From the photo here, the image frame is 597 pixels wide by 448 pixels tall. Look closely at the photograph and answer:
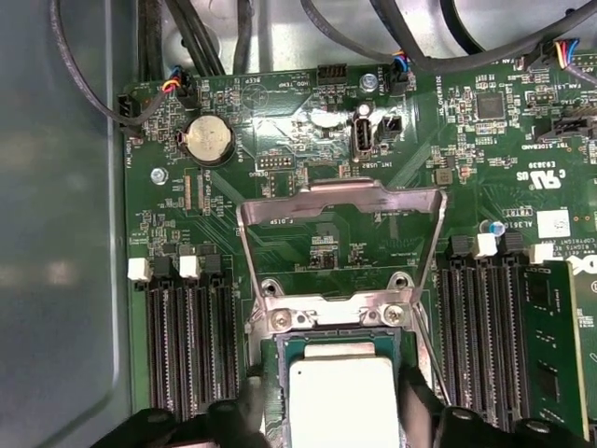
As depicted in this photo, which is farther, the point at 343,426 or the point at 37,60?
the point at 343,426

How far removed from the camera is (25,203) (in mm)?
111

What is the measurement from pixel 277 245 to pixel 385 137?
6.6 centimetres

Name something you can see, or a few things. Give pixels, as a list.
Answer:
- cpu cover (340, 194)

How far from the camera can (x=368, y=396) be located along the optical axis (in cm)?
14.6

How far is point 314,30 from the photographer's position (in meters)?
0.18

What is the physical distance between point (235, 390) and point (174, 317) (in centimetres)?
4.0

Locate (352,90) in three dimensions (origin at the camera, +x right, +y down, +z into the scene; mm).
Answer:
(24, -62, 162)

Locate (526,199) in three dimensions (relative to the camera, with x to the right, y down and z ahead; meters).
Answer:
(0.098, -0.014, 0.157)

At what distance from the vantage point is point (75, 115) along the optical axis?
13.7 cm

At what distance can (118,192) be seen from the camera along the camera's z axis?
0.16 m

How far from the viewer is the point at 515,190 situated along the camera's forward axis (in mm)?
157

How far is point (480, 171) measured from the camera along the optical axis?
0.16 m

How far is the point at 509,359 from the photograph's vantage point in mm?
149

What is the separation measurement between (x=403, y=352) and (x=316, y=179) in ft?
0.27

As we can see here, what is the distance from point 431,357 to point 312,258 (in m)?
0.06

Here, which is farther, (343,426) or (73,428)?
(343,426)
